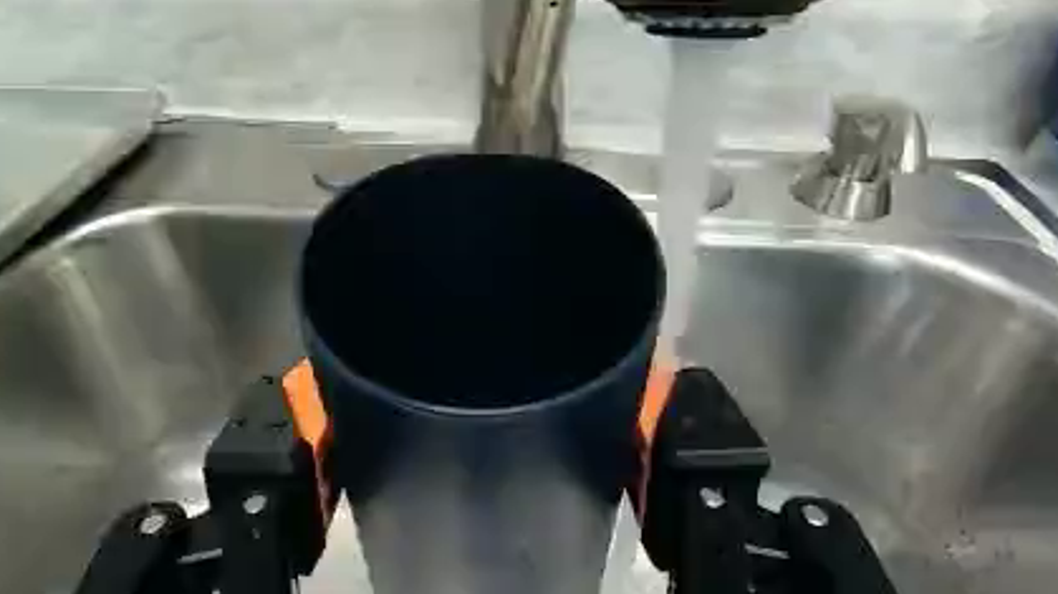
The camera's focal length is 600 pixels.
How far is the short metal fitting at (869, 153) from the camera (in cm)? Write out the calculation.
Actual size ≈ 6.9 cm
Endpoints: (837, 218), (895, 103)
Size in pixels = √((895 − 837)² + (218 − 103)²) = 129 px
Distance from the camera = focal length × actual size / size in pixels = 600 × 6.9 / 129 = 32.1 cm
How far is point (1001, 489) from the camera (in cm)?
31.0
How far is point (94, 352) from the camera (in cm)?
35.5
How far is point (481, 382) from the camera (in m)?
0.20
